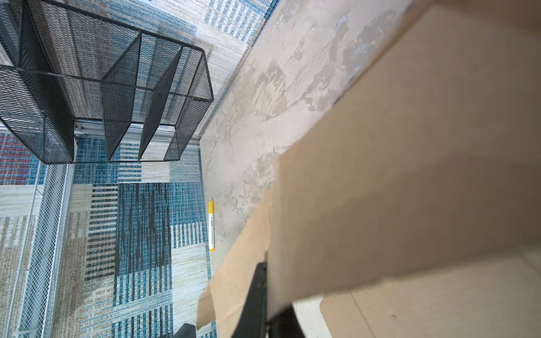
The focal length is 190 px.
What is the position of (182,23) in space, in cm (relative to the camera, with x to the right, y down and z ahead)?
(-17.2, -27.1, 38.3)

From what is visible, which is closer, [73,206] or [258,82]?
[258,82]

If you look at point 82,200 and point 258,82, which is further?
point 82,200

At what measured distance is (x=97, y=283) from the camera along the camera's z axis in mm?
513

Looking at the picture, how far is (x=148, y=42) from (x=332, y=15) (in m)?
0.350

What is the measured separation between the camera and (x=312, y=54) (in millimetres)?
279

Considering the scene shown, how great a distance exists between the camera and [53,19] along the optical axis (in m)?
0.315

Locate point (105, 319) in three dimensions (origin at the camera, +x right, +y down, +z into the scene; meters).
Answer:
(-0.426, 0.376, 0.500)

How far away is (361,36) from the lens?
0.717 feet

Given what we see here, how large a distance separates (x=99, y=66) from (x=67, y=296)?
53.3cm

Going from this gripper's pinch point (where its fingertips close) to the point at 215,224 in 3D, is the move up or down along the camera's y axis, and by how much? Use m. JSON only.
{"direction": "down", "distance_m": 0.112}

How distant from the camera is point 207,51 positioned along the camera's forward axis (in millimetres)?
446

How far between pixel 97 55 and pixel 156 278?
0.569 meters

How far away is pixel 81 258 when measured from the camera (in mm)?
511

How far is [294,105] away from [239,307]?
262mm

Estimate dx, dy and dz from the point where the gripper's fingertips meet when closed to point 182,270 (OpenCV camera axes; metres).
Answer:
(-0.282, 0.267, 0.532)

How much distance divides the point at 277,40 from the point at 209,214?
47.5 cm

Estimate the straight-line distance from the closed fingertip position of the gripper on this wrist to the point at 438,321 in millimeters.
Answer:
140

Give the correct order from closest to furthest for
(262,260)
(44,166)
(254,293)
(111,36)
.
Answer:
(254,293)
(262,260)
(111,36)
(44,166)

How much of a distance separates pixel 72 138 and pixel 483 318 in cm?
75.2

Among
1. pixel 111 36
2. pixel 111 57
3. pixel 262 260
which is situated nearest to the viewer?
pixel 262 260

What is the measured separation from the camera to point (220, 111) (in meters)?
0.567

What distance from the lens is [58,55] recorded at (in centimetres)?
37.9

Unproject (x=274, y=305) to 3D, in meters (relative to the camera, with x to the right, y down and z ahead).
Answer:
(0.003, 0.046, 0.068)

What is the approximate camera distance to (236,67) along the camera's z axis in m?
0.483

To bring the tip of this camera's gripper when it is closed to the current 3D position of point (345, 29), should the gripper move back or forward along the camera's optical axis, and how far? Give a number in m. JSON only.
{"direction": "forward", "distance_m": 0.140}
